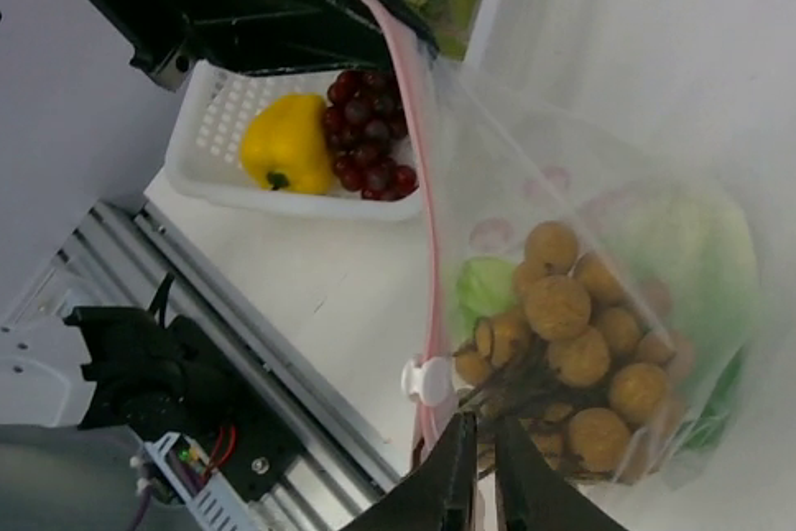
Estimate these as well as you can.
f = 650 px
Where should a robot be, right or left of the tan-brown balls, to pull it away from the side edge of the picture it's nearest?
left

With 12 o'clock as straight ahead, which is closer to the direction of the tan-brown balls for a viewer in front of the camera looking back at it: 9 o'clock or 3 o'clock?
9 o'clock

